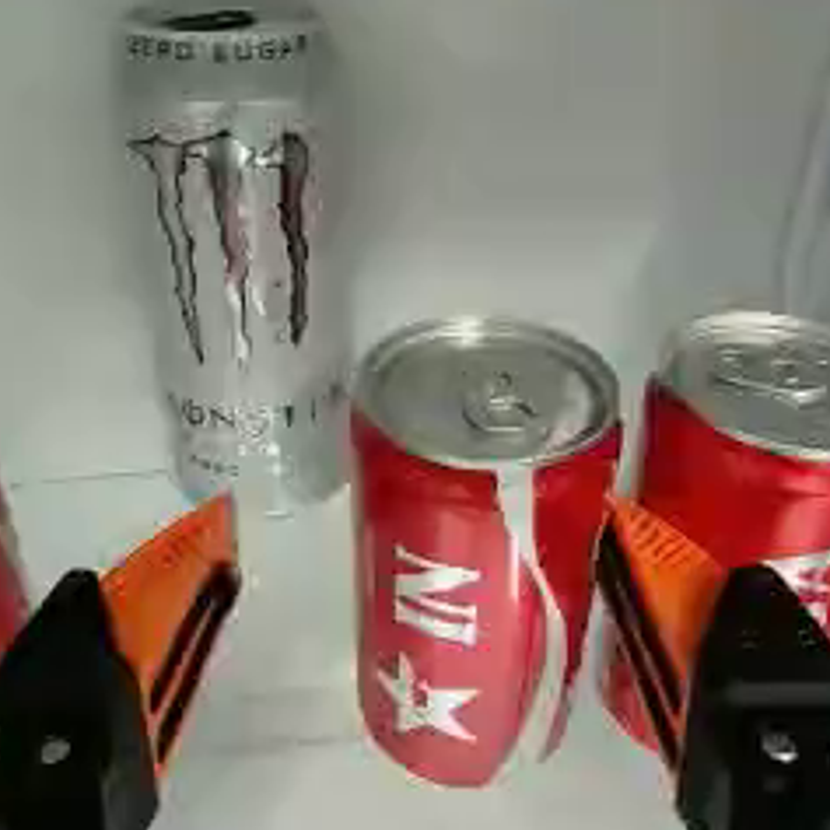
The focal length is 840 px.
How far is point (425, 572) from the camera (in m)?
0.167
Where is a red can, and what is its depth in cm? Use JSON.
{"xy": [485, 558], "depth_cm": 16.1}
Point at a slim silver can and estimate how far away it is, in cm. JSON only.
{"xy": [243, 257], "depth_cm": 23.1}
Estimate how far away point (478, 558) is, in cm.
16.1
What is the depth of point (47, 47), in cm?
25.3
